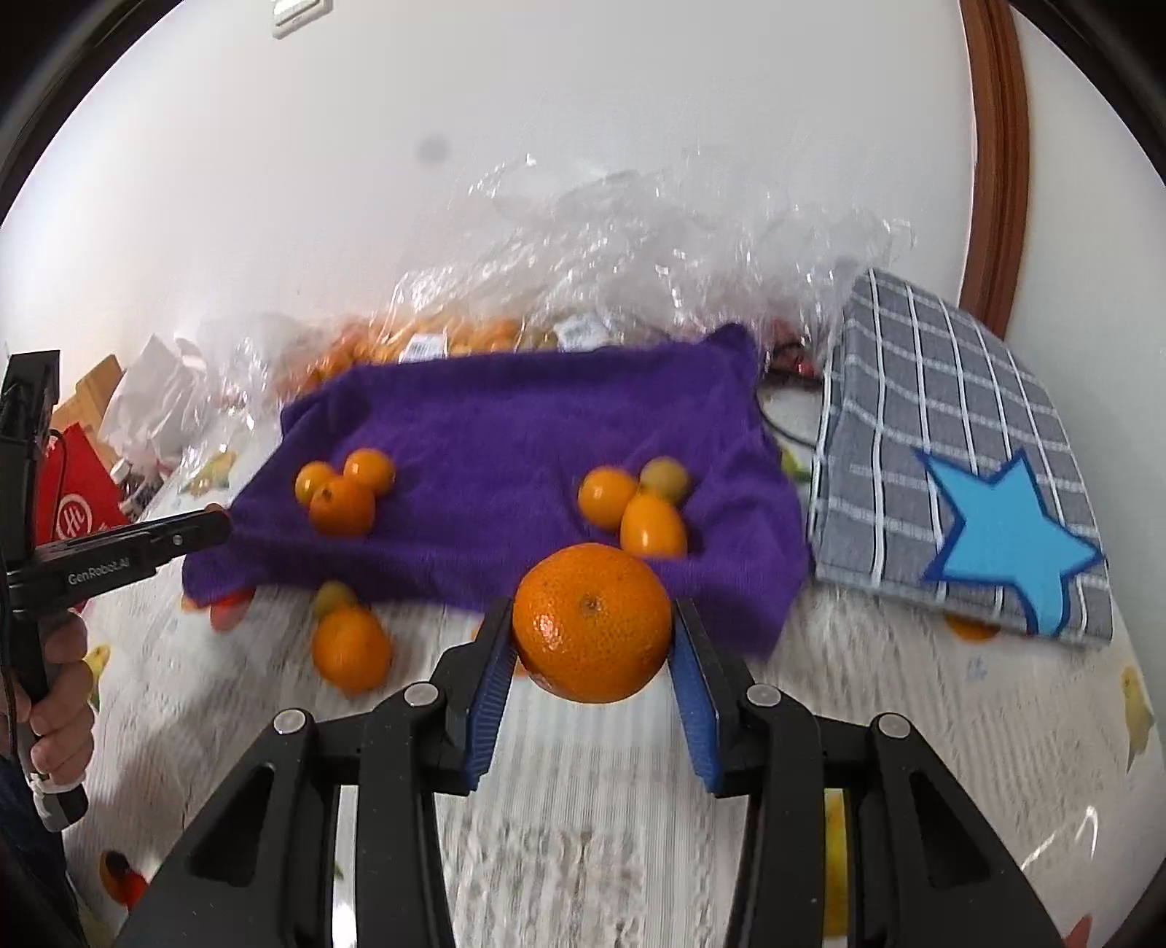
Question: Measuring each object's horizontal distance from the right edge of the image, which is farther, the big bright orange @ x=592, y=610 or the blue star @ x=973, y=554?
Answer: The big bright orange

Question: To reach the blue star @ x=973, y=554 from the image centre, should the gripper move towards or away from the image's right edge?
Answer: Towards

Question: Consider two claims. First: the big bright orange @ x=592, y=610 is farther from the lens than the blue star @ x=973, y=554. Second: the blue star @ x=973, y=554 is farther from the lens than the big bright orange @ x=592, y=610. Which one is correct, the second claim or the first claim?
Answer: The second claim

